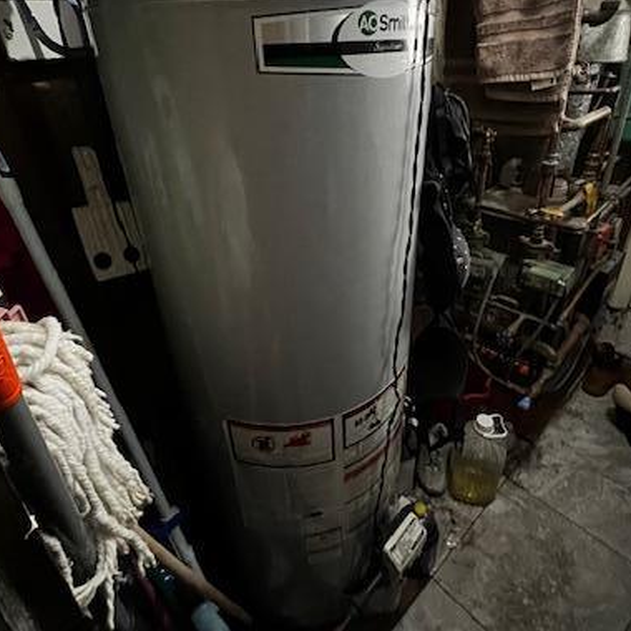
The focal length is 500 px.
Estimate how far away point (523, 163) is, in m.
1.574
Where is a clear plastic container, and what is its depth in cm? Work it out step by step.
Location: (479, 460)
Edge pixels: (467, 503), (492, 415)
Apparent size = sqrt((492 - 467)**2 + (503 - 415)**2) = 91 px
Actual size ~ 27.0 cm
Depth = focal length * actual size / apparent size = 500 * 27.0 / 91 = 148.4 cm
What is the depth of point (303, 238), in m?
0.685
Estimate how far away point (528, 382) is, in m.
1.524
